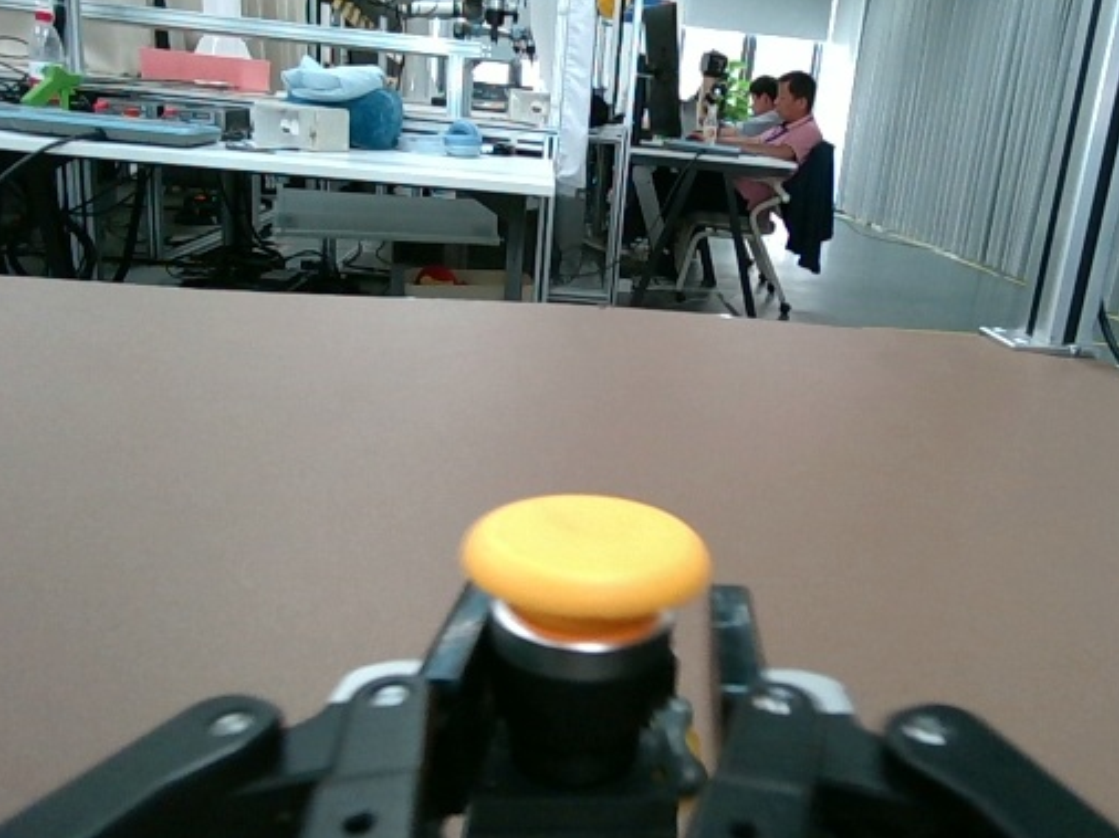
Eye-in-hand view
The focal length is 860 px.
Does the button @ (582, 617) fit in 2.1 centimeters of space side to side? No
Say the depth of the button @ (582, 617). Approx. 12.3 centimeters
